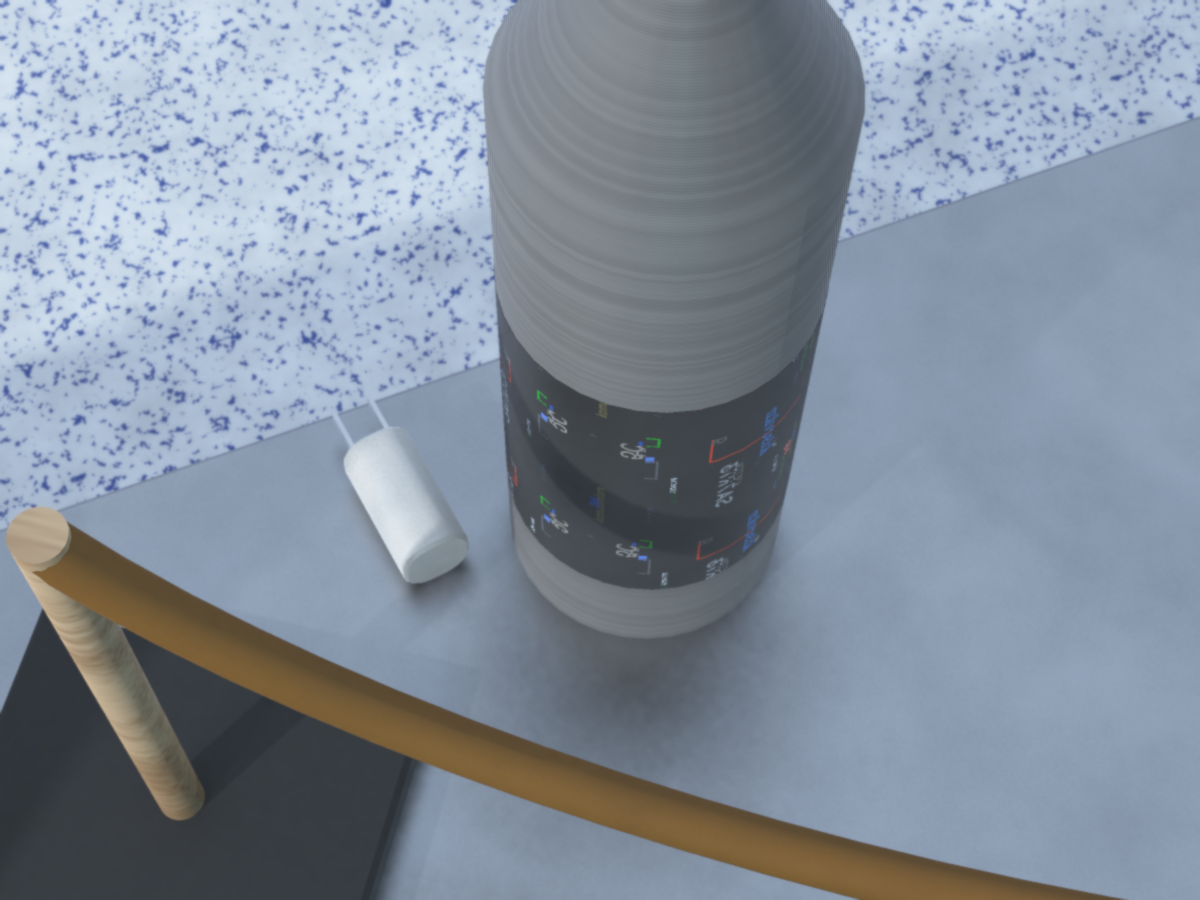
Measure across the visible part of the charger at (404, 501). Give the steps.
True size ~ 5.0 cm
Opposite edges: (368, 436), (444, 572)
Apparent size = sqrt((444 - 368)**2 + (572 - 436)**2) = 156 px
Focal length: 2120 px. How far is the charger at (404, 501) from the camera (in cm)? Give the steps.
Depth = focal length * true size / apparent size = 2120 * 5.0 / 156 = 67.9 cm
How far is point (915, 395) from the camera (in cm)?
71.6
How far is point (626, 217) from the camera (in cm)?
46.4
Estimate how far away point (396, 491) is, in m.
0.67
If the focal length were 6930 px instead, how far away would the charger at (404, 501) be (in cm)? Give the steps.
Depth = focal length * true size / apparent size = 6930 * 5.0 / 156 = 222.1 cm
